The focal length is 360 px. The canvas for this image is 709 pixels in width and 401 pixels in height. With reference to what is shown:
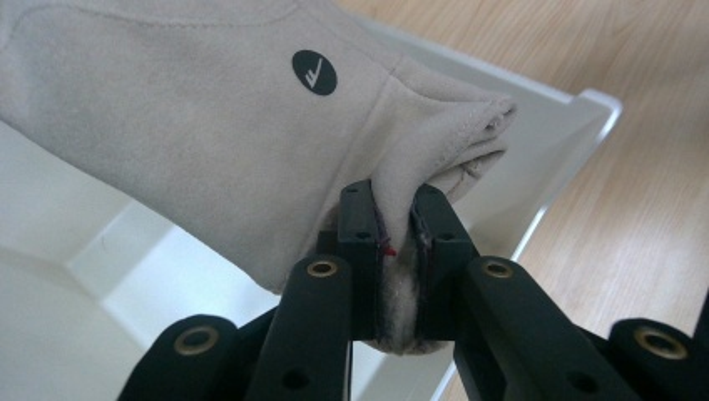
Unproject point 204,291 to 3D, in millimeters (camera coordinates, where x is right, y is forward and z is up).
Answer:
(-110, 267, -67)

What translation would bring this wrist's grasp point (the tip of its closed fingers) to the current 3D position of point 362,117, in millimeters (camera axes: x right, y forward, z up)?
(-7, 26, 39)

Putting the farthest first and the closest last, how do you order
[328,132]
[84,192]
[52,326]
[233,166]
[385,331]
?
[84,192], [52,326], [328,132], [233,166], [385,331]

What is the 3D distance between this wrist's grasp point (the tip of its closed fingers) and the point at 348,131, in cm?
4.2

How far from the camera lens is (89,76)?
93 millimetres

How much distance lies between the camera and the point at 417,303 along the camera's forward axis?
0.085 meters

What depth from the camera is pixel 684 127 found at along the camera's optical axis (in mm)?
281

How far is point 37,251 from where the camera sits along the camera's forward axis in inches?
10.40

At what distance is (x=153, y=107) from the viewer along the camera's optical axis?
0.327ft

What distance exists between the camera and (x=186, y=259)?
28.0cm

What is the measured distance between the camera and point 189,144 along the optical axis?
0.345 ft

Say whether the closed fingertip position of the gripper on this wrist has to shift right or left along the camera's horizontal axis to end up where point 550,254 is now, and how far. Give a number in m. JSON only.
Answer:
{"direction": "right", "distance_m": 0.125}

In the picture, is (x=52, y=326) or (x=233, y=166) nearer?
(x=233, y=166)

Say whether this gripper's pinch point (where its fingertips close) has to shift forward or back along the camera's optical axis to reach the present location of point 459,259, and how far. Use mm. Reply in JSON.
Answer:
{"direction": "back", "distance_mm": 36}

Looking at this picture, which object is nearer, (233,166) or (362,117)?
(233,166)

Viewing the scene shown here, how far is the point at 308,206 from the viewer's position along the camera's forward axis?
12.8 cm

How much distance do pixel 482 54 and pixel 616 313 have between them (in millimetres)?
241

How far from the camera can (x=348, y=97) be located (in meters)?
0.141

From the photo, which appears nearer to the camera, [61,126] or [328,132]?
[61,126]

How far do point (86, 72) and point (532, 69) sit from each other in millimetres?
336

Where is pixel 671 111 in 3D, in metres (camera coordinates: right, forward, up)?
(0.254, 0.289, 0.072)

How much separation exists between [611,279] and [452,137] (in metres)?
0.196

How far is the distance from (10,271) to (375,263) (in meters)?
0.264

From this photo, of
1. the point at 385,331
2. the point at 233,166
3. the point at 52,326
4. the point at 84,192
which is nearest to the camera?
the point at 385,331

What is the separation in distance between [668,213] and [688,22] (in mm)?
201

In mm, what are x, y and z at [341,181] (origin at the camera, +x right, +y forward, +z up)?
(-5, 132, 7)
